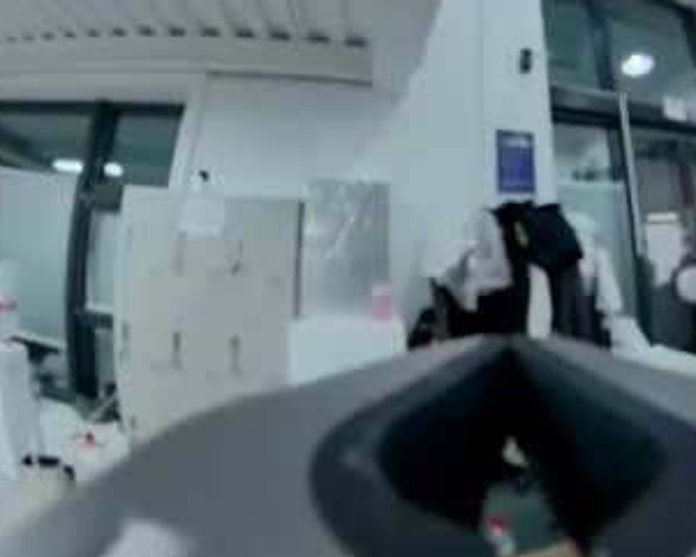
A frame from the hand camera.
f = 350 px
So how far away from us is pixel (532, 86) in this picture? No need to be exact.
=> 2.0 metres
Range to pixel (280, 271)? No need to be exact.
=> 1.7 metres
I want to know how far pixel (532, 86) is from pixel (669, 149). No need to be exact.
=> 1.7 metres
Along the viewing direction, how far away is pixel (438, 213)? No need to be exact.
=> 2.1 metres
